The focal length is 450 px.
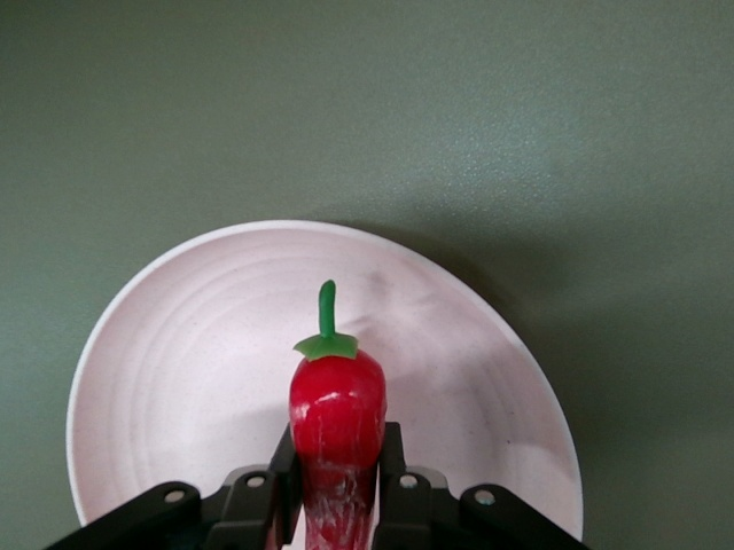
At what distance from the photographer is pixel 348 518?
132 mm

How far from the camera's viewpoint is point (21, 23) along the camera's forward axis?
19.1 centimetres

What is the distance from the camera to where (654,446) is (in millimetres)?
160

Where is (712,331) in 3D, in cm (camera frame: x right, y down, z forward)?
(11.7, 1.8, 15.1)

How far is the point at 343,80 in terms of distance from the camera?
6.50 inches

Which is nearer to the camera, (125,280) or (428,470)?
(428,470)

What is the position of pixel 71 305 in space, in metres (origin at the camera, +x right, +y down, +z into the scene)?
(-0.138, 0.012, 0.204)

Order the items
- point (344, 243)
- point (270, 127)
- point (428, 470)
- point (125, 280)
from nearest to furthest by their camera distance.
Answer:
1. point (428, 470)
2. point (344, 243)
3. point (270, 127)
4. point (125, 280)

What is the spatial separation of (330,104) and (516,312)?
4.10 inches

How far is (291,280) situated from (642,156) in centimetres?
12.9

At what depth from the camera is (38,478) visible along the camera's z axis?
0.22 meters

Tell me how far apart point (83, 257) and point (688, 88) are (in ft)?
0.81

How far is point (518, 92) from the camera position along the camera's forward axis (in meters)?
0.15

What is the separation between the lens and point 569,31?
14.8 centimetres

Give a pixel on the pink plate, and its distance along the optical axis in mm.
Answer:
(172, 344), 178 mm

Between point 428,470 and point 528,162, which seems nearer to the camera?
point 428,470

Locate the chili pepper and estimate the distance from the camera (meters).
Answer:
[337, 407], 0.122 meters

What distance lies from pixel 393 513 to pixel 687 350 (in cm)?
12.1

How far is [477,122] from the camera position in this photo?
0.16 m
